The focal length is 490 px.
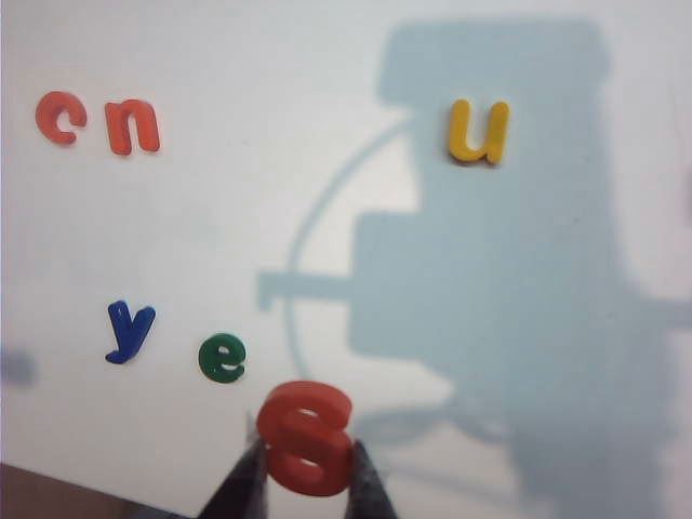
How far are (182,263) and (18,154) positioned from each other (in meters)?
0.100

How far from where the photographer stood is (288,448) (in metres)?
0.100

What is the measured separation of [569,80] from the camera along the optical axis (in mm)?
189

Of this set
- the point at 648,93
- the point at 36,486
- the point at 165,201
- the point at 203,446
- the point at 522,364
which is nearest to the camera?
the point at 648,93

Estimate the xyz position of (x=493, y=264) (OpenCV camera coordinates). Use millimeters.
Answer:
(60, 3, 208)

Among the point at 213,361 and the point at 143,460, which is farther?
the point at 143,460

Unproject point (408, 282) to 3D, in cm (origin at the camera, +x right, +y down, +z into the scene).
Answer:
(2.5, 1.1, 21.7)

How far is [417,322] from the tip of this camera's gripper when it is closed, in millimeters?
129

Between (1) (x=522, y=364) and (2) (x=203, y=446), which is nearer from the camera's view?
(1) (x=522, y=364)

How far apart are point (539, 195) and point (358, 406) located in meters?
0.124

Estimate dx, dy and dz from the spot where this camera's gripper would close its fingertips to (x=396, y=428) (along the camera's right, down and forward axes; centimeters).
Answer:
(3.0, 4.3, 13.5)

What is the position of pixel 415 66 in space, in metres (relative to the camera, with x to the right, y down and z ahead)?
(0.026, -0.077, 0.199)

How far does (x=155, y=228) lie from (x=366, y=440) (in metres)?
0.143

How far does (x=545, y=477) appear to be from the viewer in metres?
0.220

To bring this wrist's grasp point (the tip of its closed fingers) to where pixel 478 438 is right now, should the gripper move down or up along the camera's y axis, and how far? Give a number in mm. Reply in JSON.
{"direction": "down", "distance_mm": 44}

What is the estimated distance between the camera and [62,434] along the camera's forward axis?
0.272 m

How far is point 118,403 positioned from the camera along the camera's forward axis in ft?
0.854

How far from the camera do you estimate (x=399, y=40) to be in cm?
19.9

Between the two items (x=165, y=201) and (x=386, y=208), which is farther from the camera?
(x=165, y=201)

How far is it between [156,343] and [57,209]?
83 millimetres

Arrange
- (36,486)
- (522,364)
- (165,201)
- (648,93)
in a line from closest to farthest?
(648,93) < (522,364) < (165,201) < (36,486)

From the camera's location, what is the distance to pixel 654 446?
0.682ft

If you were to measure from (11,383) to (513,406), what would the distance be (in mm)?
266

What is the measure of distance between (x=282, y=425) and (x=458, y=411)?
143 millimetres

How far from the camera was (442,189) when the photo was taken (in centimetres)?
20.6

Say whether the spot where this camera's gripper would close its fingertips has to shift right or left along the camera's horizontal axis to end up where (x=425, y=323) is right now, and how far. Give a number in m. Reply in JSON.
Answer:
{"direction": "right", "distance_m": 0.042}

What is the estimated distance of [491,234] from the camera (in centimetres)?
20.5
